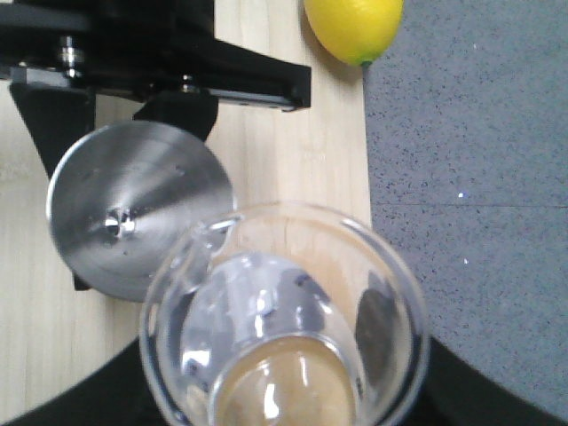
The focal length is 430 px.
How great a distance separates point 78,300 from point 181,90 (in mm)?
136

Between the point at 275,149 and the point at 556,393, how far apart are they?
354 mm

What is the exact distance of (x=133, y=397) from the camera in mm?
68

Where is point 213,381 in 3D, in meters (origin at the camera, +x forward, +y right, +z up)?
(0.068, -0.012, -0.028)

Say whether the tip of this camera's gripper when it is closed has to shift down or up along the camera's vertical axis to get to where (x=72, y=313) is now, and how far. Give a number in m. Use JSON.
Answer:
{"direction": "down", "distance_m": 0.026}

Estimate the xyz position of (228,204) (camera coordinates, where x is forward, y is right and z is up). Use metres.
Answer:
(0.127, -0.017, 0.000)

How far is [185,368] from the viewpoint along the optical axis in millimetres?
71

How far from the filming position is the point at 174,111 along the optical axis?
15.6 cm

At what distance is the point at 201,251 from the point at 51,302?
7.28 inches

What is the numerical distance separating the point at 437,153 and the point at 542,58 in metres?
0.193

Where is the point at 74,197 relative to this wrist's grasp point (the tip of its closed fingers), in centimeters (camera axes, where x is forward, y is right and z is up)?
(0.3, -5.9, 3.4)

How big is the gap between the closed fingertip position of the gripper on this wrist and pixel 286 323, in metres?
0.046

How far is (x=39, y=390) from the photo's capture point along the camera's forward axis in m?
0.218

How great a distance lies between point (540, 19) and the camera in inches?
18.45

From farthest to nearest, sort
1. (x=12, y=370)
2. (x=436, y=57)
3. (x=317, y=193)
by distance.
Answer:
(x=436, y=57) → (x=317, y=193) → (x=12, y=370)

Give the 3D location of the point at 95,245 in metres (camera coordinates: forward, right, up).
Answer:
(0.131, -0.057, -0.012)

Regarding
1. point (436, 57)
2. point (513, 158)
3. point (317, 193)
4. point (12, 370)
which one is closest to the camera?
point (12, 370)

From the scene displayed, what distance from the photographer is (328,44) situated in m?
0.295

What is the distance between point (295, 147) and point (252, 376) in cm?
24.4

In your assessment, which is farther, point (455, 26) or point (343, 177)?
point (455, 26)

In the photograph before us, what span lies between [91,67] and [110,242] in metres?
0.058

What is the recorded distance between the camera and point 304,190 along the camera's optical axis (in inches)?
11.82

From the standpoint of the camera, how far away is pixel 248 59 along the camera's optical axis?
17.4 cm

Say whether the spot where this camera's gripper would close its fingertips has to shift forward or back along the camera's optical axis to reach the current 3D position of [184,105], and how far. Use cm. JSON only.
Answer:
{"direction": "forward", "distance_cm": 4.0}

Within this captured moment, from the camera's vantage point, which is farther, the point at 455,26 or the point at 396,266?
the point at 455,26

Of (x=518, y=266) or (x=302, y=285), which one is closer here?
(x=302, y=285)

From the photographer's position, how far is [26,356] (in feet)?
0.712
